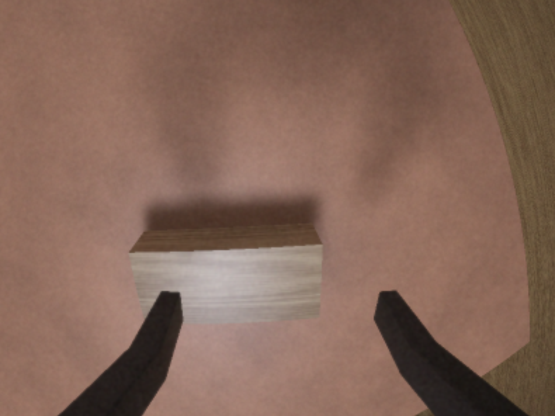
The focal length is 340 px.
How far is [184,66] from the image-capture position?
127 mm

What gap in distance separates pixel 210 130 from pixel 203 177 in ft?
0.069

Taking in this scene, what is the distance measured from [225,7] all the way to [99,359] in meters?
0.205

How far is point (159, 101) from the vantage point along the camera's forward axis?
13.1cm

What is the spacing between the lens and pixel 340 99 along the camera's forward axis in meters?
0.137

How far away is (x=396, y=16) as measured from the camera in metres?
0.127

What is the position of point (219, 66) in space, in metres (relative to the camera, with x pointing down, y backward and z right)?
(-0.058, -0.129, -0.023)

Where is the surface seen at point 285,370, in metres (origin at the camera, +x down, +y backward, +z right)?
(0.096, -0.183, 0.006)

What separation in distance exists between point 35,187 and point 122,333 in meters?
0.093

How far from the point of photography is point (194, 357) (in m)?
0.176

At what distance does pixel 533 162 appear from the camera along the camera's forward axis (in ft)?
2.857

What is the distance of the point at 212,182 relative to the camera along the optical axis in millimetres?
144

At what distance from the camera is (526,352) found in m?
1.174

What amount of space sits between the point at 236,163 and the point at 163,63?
54mm
